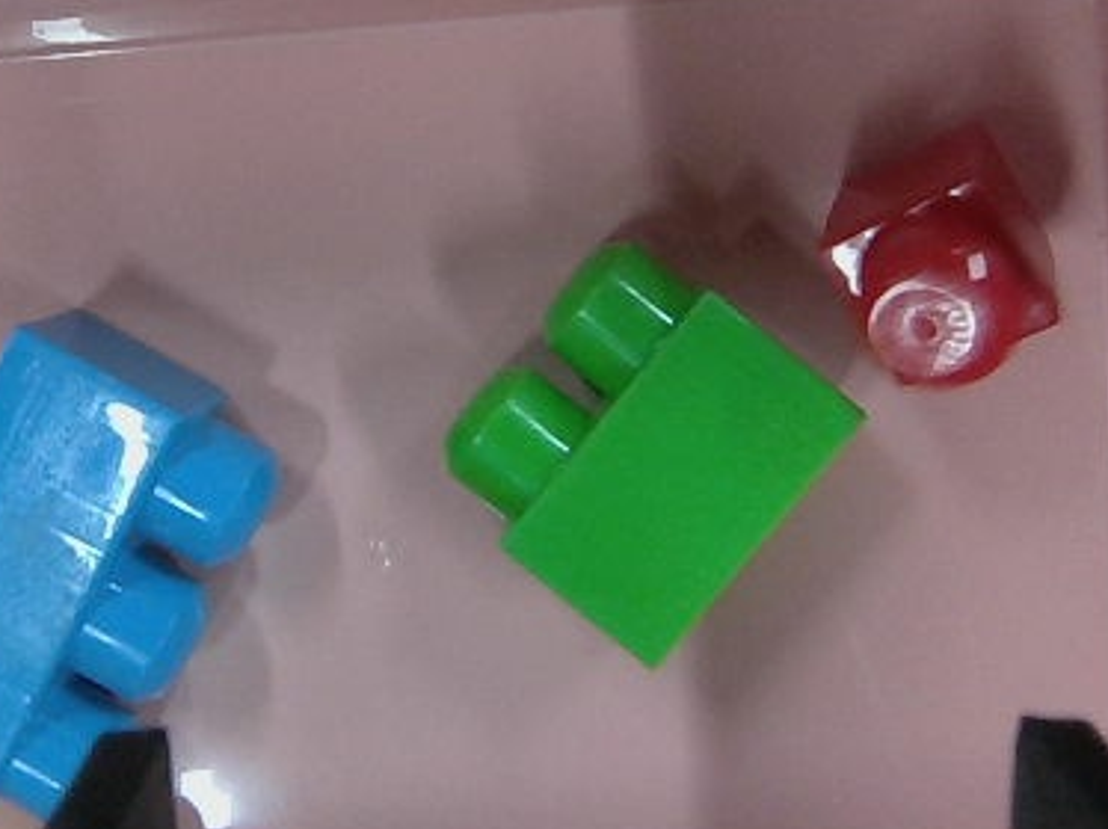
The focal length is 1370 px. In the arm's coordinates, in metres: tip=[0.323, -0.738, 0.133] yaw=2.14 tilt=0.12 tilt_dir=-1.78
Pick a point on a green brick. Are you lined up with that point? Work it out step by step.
Green brick: at (644, 501)
Where the gripper would land: (593, 564)
Error right in the image ≈ 0.010 m
Error up in the image ≈ 0.012 m
Image right, in the arm's axes = (cos(yaw), sin(yaw)) = (cos(2.14), sin(2.14)) = (-0.539, 0.842)
Image up, in the arm's axes = (-sin(yaw), cos(yaw)) = (-0.842, -0.539)
Move = error right × image right + error up × image up = 0.010 × (-0.539, 0.842) + 0.012 × (-0.842, -0.539) = (-0.015, 0.002) m
Goal = tip + move = (0.323, -0.738) + (-0.015, 0.002) = (0.308, -0.736) m
Length of the move = √((-0.015)² + 0.002²) = 0.015 m
Lined up (within 0.02 m)? 0.015 < 0.02, so yes
